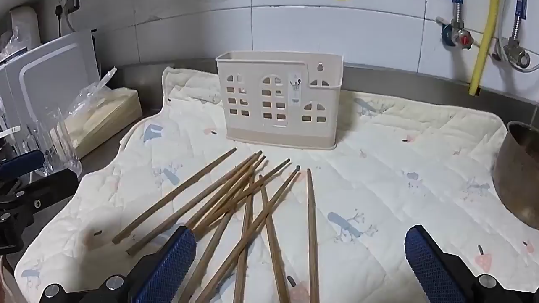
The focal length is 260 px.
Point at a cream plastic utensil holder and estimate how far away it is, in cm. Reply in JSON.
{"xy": [278, 98], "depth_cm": 37.6}
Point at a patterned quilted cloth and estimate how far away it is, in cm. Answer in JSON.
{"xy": [404, 164], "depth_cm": 38.3}
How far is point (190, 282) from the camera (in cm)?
21.4
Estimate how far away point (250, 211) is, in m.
0.30
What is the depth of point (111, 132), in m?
0.47
